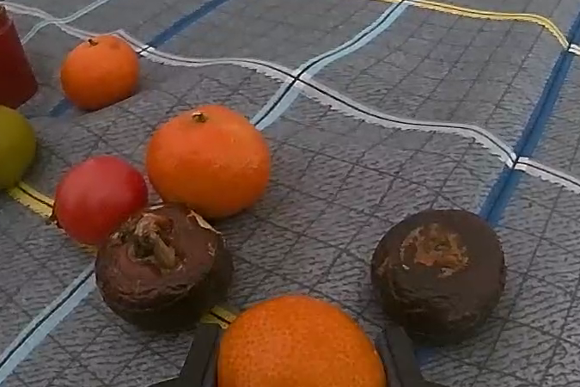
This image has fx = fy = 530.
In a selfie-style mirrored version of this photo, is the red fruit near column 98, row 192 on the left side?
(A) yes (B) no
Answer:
(B) no
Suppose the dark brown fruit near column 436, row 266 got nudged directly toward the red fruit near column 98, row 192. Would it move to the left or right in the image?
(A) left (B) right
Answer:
(A) left
